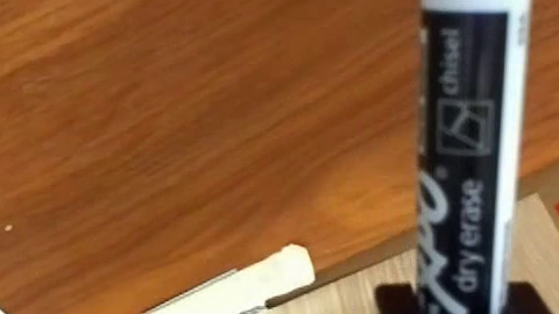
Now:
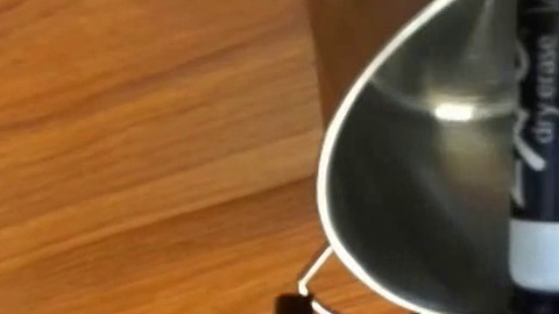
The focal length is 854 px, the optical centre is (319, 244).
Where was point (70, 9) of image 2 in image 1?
out of view
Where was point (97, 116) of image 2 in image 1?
out of view
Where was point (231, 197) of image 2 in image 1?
out of view
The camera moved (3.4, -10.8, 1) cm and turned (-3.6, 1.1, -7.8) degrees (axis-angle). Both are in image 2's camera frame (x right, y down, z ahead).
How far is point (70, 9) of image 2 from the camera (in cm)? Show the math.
In image 1: out of view, so can't triangulate
Depth by eye ≈ 19.4 cm
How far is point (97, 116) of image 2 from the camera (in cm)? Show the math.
In image 1: out of view, so can't triangulate
Depth by eye ≈ 21.8 cm
